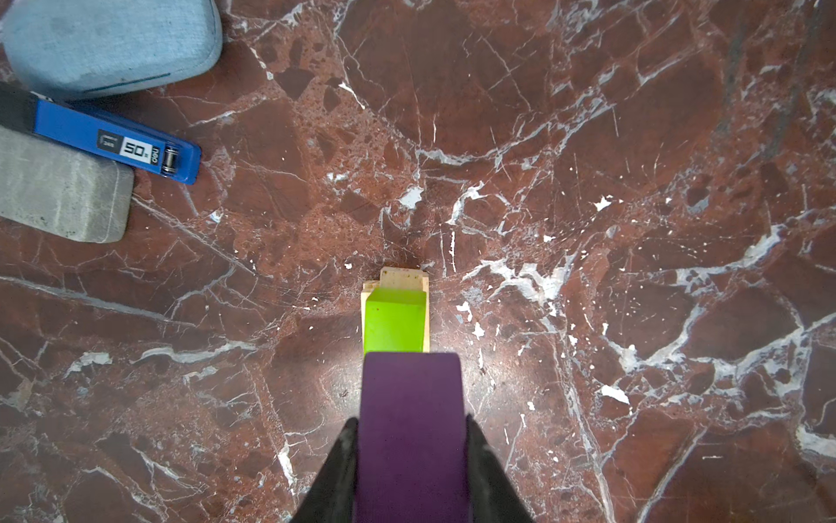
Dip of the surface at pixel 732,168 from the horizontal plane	0 degrees
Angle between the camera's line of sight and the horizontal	82 degrees
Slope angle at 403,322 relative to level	1 degree
